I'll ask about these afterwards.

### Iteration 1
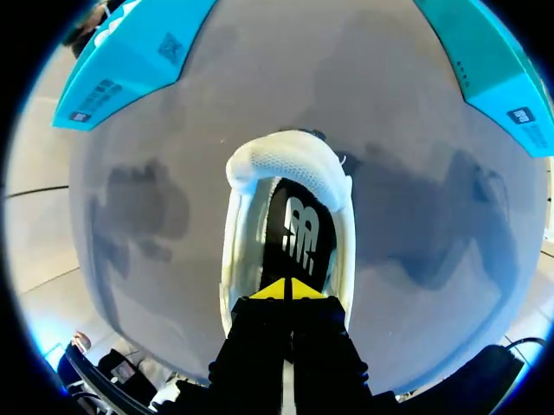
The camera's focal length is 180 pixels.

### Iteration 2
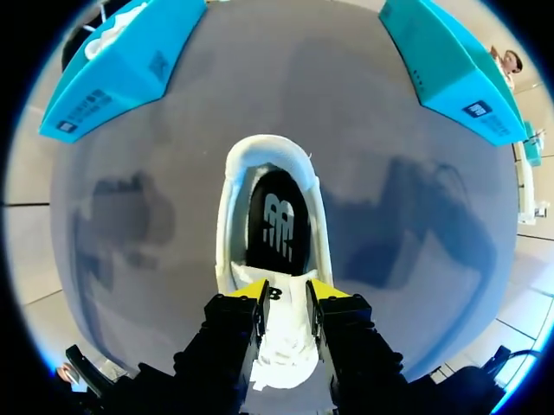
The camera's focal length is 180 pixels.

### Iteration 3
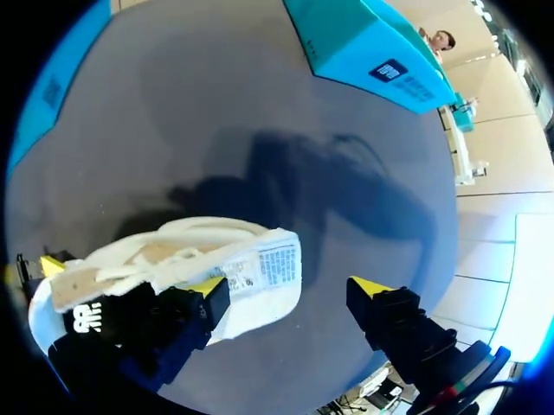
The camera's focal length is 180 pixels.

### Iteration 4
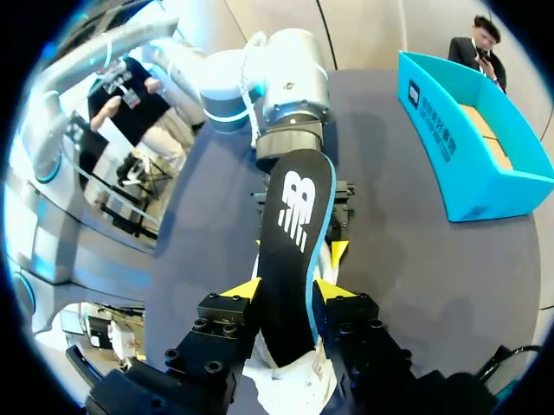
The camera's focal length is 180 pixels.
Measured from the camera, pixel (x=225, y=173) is 0.402 metres away.
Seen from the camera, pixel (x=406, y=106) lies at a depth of 0.314 metres.
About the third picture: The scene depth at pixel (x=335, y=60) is 0.178 metres.
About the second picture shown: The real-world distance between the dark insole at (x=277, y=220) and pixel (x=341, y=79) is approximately 0.215 metres.
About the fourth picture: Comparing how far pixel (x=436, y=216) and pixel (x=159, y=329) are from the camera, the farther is pixel (x=159, y=329).
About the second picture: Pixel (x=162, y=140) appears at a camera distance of 0.188 metres.
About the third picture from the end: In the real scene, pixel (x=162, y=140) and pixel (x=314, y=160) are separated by 0.204 metres, point to point.
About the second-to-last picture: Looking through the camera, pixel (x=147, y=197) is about 0.136 metres away.
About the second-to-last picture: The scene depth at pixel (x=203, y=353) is 0.151 metres.
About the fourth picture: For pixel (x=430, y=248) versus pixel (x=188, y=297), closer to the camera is pixel (x=430, y=248).
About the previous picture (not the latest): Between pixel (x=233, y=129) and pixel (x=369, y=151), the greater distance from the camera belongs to pixel (x=369, y=151).
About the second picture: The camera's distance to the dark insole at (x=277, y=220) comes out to 0.159 metres.
